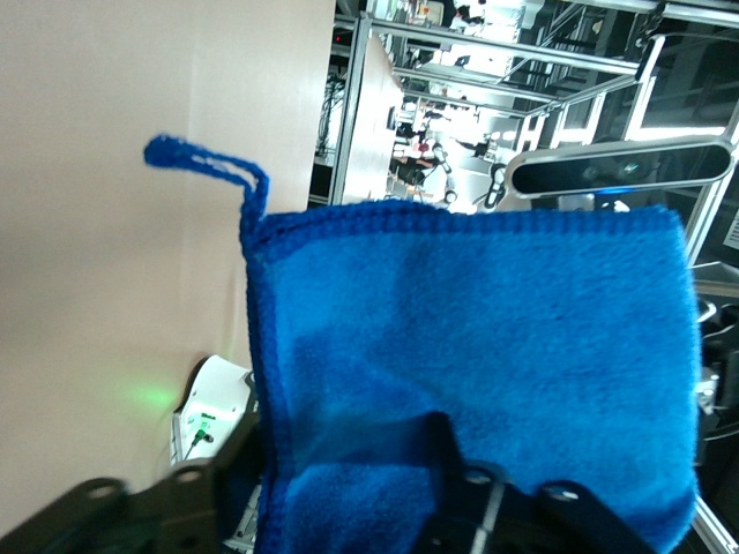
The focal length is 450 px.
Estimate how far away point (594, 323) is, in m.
0.14
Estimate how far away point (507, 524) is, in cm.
10.4
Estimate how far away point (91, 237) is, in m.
0.48
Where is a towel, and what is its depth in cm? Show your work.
Location: (543, 328)
Edges: (254, 364), (698, 364)
Size in pixels = 698 - 254 = 444 px
Actual size ≈ 14.0 cm
Distance from the camera = focal length · actual size / size in pixels = 450 · 14.0 / 444 = 14.2 cm
